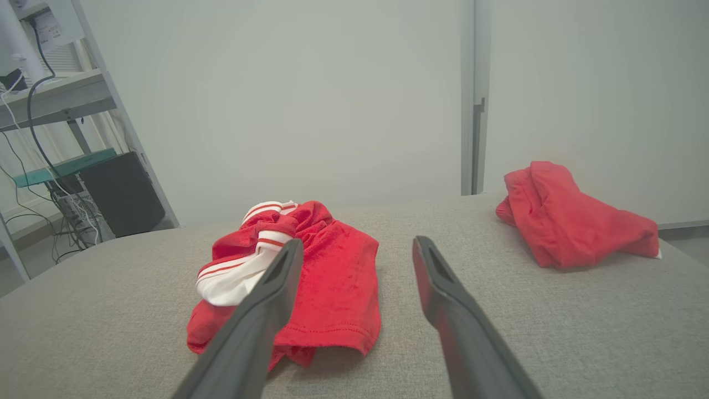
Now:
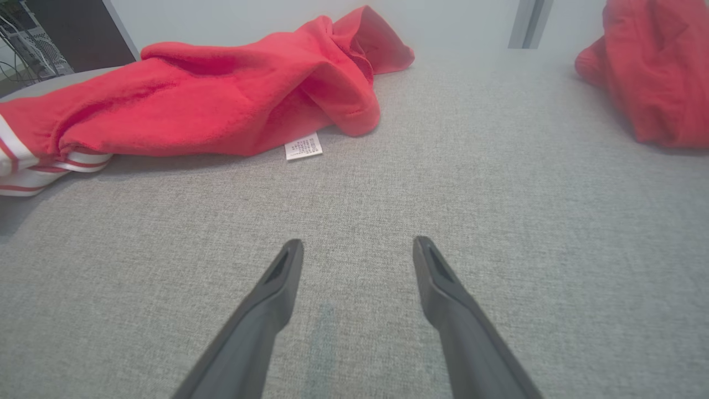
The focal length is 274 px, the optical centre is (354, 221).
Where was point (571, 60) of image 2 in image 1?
[494, 211]
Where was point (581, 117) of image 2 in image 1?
[503, 253]
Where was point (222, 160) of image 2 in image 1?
hidden
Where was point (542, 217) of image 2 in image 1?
hidden
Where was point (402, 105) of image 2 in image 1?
[385, 256]
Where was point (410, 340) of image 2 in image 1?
out of view
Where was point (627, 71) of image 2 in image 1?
[522, 223]
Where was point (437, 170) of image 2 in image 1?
[412, 304]
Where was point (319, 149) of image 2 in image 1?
hidden
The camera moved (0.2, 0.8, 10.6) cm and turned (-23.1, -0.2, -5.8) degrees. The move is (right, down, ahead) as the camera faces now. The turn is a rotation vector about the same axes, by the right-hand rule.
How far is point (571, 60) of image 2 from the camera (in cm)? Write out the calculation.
Match in image 1: (494, 211)
Lens distortion: too large to triangulate
Depth by eye ≈ 29.5 cm
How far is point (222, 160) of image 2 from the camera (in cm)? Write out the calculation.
Match in image 1: hidden, so can't triangulate
Depth by eye ≈ 20.0 cm
